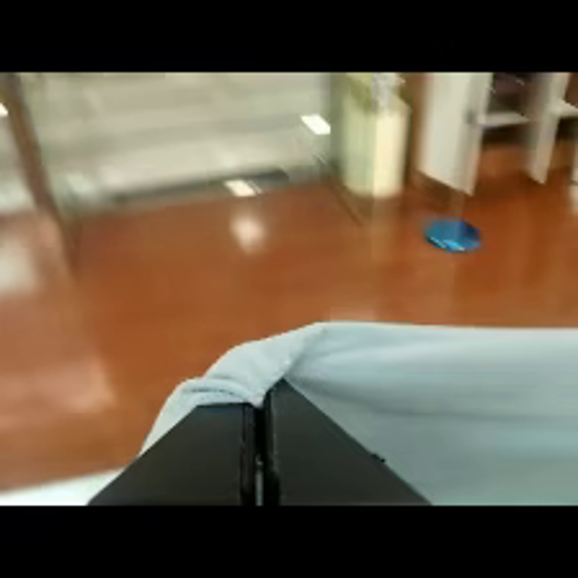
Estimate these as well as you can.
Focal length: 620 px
Input: Does the gap between the lens and the spot at (218, 230) exceed 30 inches?
Output: yes
Input: Guess how far the spot at (65, 326) is from the lens. I need it in inches.
Output: That's 45.4 inches.
Input: For this image, determine the depth of the spot at (192, 328). I need it in inches.
Output: Roughly 44.4 inches from the viewpoint.
Input: Could you check if the spot at (101, 390) is closer to the camera than 30 inches?
Output: no
Input: I want to know how far the spot at (65, 326) is from the spot at (233, 259). I need it in inches.
Output: roughly 14.4 inches
